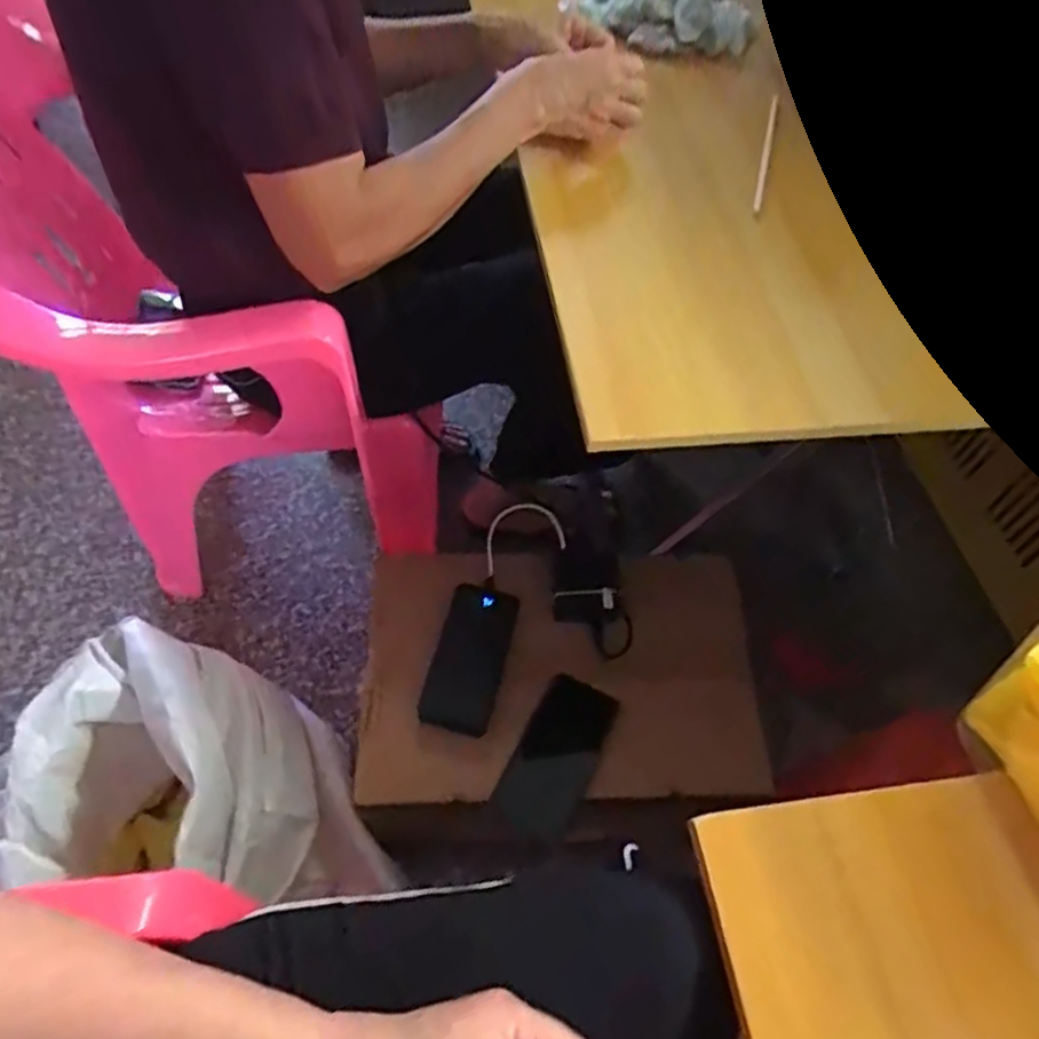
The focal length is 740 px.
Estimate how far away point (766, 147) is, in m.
0.749
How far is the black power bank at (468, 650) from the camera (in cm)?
79.6
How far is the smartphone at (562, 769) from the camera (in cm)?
76.4
